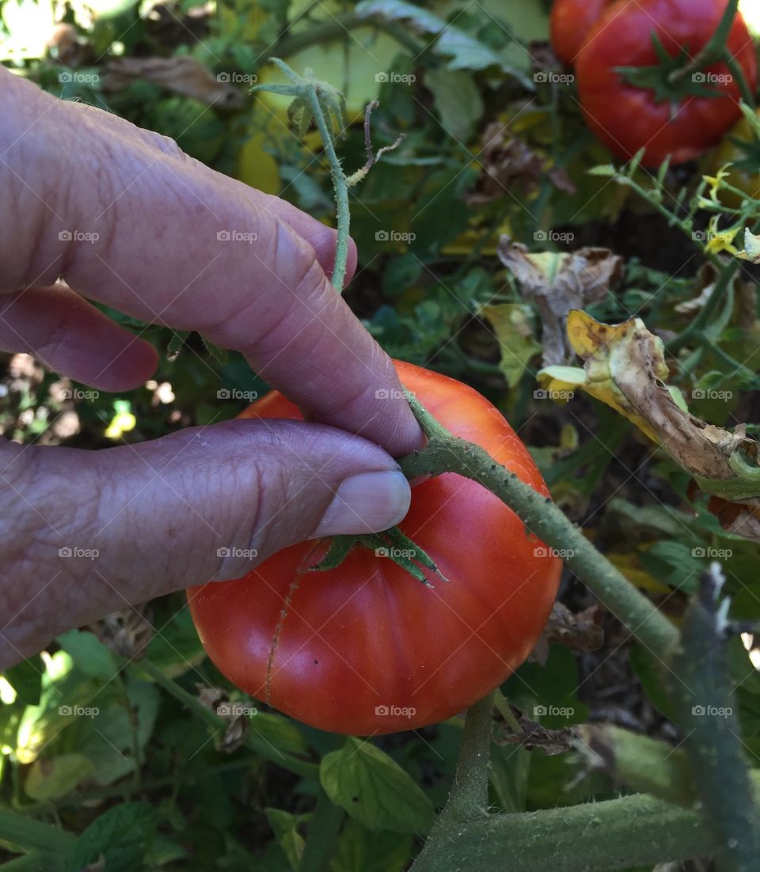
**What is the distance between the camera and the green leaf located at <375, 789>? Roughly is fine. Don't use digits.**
Two hundred seventy-eight millimetres

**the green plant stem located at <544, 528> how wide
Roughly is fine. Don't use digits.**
Six millimetres

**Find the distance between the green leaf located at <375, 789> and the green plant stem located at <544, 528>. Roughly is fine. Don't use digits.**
Eighty-seven millimetres

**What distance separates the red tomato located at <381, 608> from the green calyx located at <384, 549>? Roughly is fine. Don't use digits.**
Twelve millimetres

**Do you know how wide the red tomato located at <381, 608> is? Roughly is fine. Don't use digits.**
Seventy-one millimetres

